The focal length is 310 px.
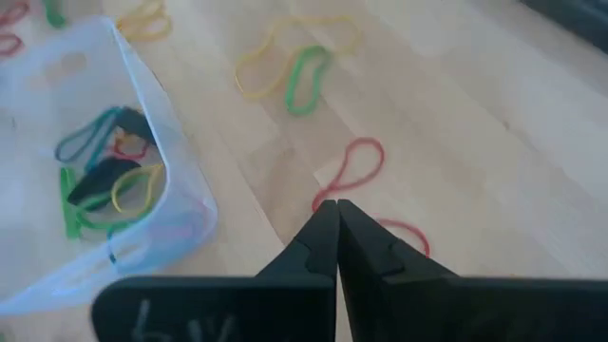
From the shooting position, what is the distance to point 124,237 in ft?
0.56

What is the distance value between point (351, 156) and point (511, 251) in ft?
0.41

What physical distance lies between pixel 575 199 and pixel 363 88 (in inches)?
6.70

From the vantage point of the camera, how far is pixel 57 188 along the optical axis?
28.9 centimetres

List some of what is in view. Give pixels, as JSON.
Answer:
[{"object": "red band", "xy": [353, 169]}]

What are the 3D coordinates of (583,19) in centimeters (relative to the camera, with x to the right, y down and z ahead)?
(22.6, -12.1, 24.6)

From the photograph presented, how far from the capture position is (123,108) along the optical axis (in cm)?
30.4

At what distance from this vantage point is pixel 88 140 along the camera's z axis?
305mm

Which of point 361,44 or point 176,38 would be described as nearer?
point 361,44

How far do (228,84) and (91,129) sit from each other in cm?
14.8

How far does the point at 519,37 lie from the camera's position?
10.25 inches

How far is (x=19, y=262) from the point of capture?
0.867ft

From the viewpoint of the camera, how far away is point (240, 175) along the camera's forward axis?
0.26 metres

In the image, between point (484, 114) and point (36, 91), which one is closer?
point (484, 114)

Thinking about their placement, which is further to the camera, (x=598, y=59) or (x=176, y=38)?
(x=176, y=38)

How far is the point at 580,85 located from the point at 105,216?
0.40 m

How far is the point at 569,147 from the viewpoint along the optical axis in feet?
0.71

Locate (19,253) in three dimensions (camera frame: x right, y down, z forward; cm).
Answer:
(-24.8, 7.2, 26.8)
